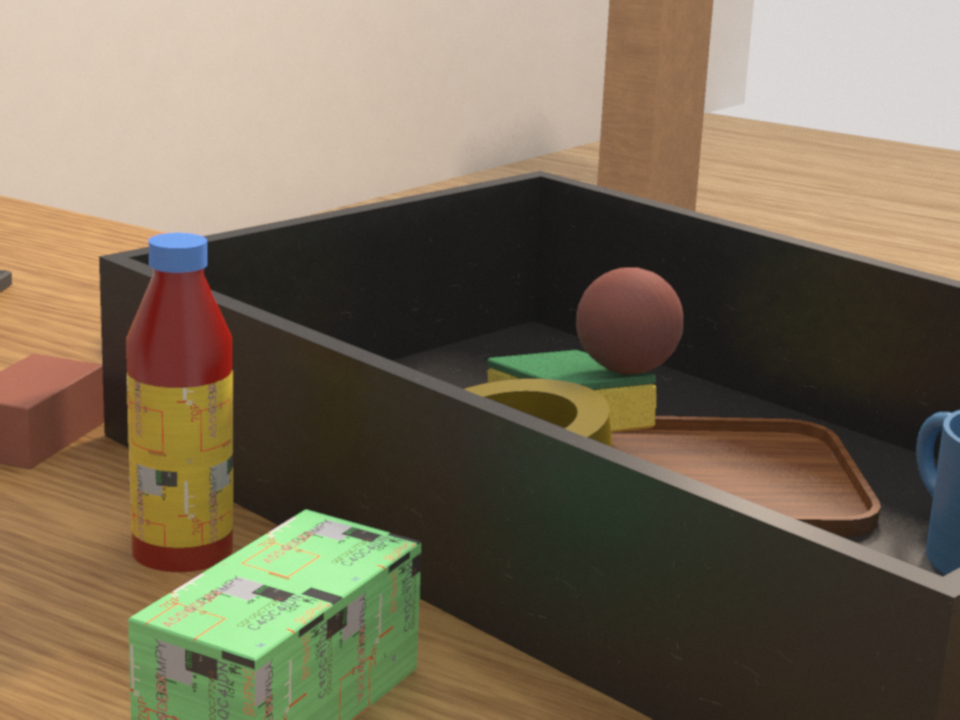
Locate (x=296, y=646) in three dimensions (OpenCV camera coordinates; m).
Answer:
(-0.079, 0.123, 0.749)

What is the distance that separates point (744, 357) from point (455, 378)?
0.205 meters

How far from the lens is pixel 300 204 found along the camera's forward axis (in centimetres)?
441.7

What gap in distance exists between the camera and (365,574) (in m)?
0.798

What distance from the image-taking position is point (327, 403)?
949 millimetres

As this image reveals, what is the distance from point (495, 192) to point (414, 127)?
3443 mm

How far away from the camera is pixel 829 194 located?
4.900 meters

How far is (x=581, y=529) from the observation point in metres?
0.829

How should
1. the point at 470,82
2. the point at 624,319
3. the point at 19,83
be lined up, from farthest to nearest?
1. the point at 470,82
2. the point at 19,83
3. the point at 624,319

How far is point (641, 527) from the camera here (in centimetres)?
80.1

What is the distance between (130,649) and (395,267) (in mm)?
540

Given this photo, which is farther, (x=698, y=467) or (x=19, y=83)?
(x=19, y=83)

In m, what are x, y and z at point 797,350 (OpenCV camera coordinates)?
(0.218, -0.007, 1.199)

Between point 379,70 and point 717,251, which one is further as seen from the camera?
point 379,70

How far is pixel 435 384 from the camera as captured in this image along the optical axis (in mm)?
892

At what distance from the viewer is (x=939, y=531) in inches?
38.51

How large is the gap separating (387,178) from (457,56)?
0.409 meters
